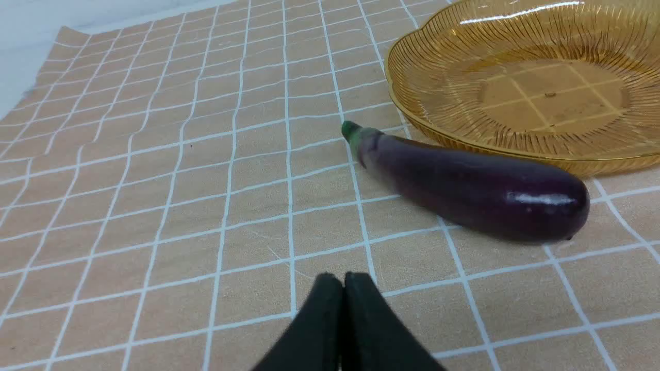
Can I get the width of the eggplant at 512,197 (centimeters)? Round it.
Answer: 4 cm.
